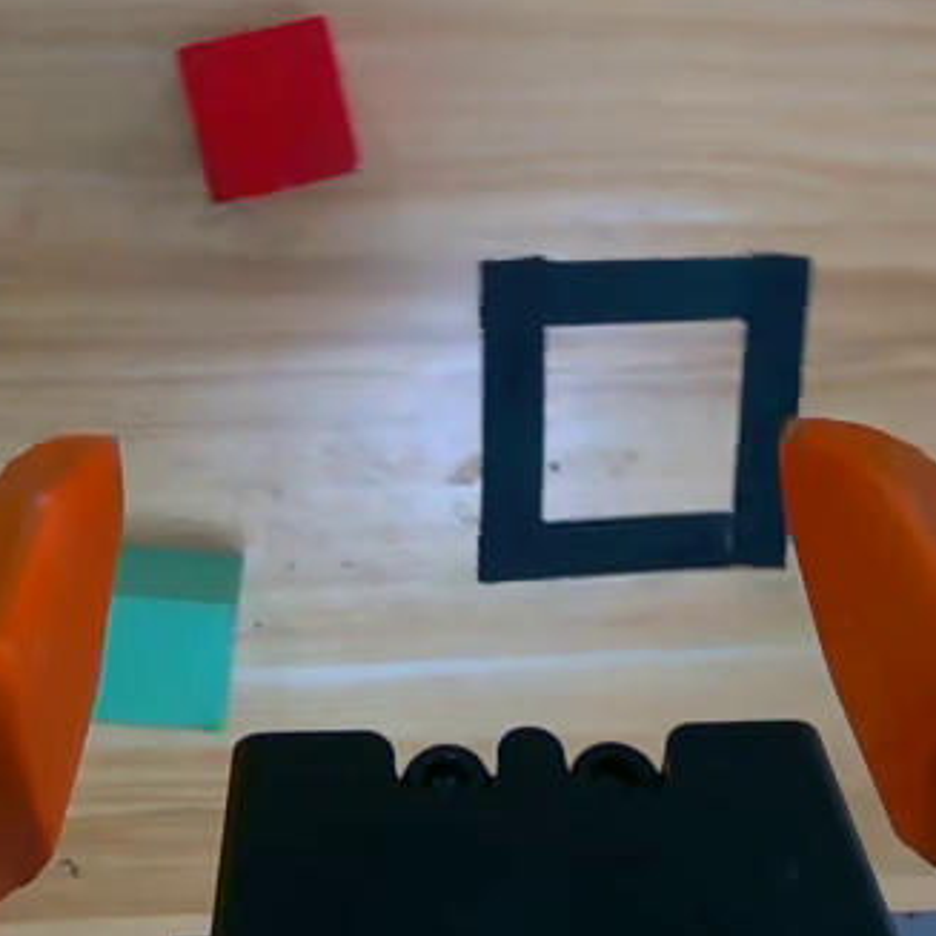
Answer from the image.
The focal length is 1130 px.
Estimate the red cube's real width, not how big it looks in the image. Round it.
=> about 4 centimeters
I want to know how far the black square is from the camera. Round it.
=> about 35 centimeters
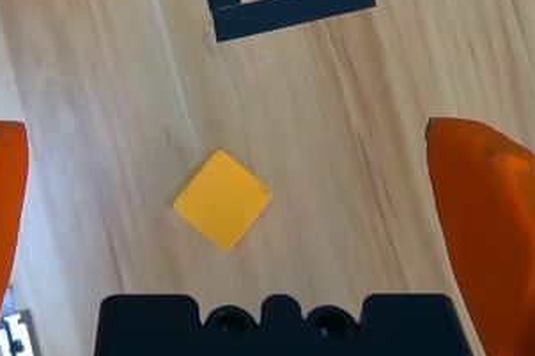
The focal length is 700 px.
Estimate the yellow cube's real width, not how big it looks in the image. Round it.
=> about 4 centimeters
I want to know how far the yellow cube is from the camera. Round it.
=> about 38 centimeters
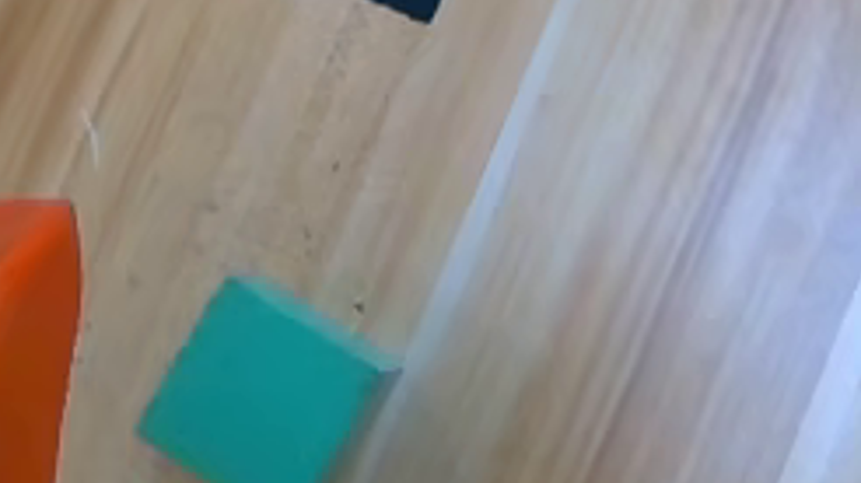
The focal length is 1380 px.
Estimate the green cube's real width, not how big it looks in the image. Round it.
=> about 4 centimeters
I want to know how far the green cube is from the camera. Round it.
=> about 30 centimeters
